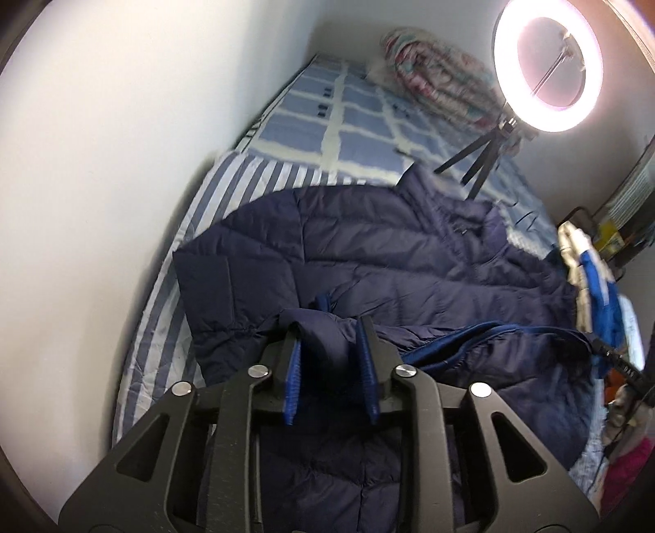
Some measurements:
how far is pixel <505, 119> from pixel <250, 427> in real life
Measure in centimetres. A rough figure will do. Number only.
49

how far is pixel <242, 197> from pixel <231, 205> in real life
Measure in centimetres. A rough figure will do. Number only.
2

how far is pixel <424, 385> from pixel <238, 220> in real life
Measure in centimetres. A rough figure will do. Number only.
23

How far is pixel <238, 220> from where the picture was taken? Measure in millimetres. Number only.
246

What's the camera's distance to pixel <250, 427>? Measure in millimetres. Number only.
51

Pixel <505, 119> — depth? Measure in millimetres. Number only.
302

